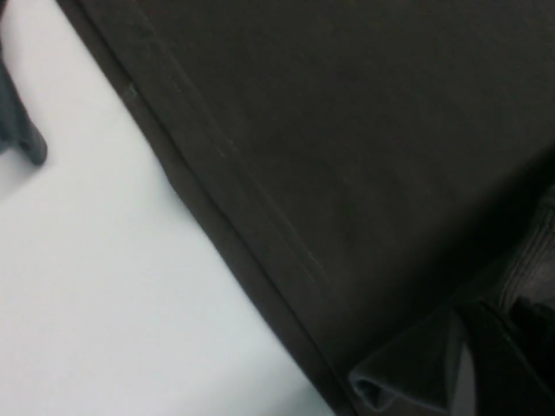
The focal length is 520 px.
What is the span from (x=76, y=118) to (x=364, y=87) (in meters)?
0.128

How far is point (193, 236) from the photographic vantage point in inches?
9.17

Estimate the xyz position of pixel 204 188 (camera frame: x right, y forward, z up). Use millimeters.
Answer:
(-32, 231, 8)

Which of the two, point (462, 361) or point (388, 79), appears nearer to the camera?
point (462, 361)

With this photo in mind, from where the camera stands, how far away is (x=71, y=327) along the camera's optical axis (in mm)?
237

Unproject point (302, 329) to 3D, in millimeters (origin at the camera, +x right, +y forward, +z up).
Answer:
(11, 228, -53)

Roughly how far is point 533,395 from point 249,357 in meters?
0.162

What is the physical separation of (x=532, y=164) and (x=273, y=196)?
112mm

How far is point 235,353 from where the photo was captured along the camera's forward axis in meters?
0.231

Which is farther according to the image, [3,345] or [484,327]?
[3,345]

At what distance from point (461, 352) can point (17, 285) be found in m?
0.203

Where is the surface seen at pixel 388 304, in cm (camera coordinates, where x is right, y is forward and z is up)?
(4.8, 22.5, -4.2)

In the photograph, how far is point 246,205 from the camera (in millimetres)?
229

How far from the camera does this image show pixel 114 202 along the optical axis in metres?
0.236

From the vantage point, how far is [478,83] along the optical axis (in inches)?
8.76

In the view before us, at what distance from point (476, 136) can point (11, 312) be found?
0.219 m

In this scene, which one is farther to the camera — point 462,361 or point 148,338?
point 148,338

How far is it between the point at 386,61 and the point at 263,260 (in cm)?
10.2

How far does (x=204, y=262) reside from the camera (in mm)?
232

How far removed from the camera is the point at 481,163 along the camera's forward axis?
222 mm

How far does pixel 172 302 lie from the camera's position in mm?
233
